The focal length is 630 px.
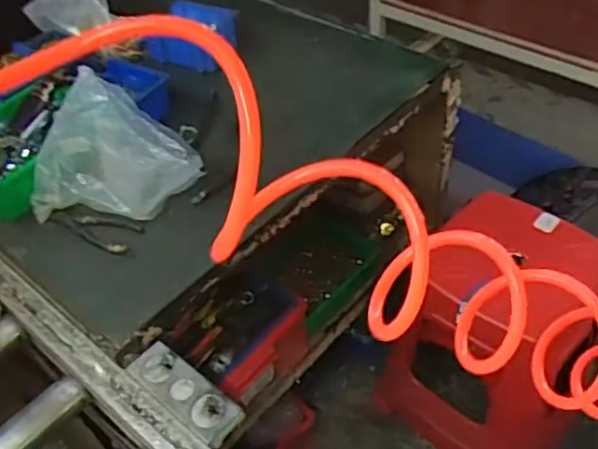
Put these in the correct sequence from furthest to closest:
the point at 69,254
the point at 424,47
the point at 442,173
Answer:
the point at 424,47, the point at 442,173, the point at 69,254

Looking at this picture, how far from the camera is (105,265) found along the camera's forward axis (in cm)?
87.3

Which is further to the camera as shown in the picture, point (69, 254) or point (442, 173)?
point (442, 173)

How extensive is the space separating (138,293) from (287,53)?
53.8cm

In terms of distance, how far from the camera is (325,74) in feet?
3.57

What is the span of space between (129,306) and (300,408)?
0.60 meters

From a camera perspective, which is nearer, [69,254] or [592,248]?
[69,254]

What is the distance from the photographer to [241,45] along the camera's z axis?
3.831 feet

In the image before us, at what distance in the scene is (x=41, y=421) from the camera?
2.470 ft

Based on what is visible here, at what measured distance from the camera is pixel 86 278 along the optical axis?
869mm

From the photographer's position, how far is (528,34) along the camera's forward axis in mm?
1963

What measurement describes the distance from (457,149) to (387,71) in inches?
32.50

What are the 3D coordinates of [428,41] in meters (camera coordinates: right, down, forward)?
(0.481, -0.678, 2.339)

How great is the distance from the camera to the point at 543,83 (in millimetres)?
2323

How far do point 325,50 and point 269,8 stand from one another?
0.842 feet

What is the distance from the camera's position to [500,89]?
2388mm

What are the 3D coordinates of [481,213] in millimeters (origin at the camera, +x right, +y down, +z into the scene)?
(349, -21, 1211)

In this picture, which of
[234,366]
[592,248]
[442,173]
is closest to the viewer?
[234,366]

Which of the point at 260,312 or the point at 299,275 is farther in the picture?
the point at 299,275

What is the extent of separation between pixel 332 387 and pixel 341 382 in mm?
26

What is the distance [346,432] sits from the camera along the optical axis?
147.0cm

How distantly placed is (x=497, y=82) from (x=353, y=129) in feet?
4.95

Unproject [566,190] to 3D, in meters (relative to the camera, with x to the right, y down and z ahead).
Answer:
(0.663, -0.084, 1.563)
